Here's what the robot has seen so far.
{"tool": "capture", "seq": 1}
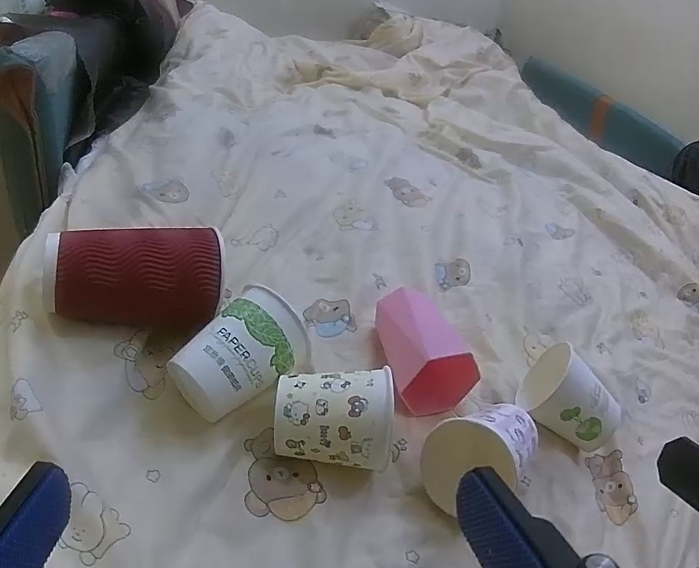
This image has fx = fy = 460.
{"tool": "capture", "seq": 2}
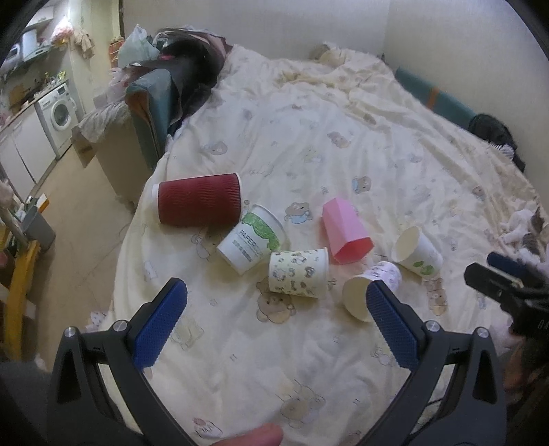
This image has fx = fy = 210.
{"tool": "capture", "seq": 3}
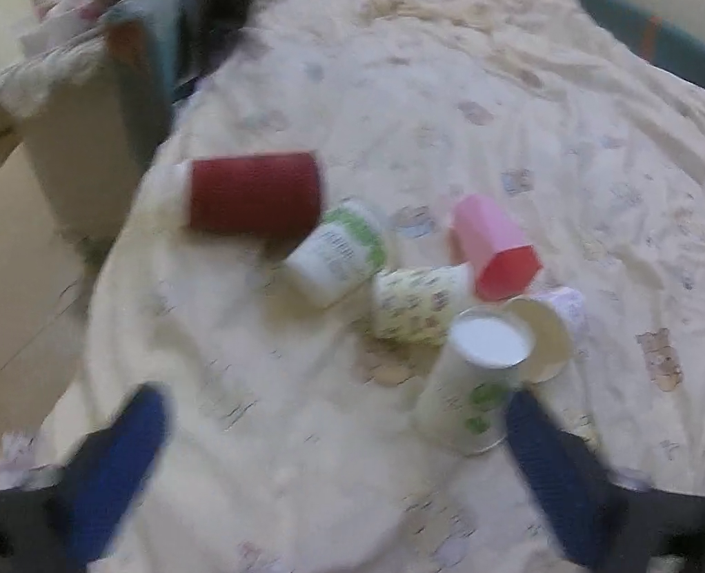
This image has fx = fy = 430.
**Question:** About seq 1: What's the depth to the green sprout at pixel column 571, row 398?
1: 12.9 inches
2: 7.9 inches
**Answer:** 1

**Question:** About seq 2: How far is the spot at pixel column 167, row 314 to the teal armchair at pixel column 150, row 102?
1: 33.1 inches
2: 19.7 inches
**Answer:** 2

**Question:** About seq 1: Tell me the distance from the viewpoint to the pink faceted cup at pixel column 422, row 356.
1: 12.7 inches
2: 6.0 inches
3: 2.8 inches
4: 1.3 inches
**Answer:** 1

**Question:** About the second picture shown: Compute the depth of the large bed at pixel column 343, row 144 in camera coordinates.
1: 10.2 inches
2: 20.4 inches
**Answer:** 2

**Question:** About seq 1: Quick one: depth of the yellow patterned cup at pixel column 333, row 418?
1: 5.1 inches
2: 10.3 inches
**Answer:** 2

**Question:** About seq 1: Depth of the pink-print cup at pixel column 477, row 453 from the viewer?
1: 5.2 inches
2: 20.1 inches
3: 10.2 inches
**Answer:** 3

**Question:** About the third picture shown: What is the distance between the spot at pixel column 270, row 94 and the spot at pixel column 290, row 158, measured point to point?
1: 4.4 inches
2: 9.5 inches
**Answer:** 2

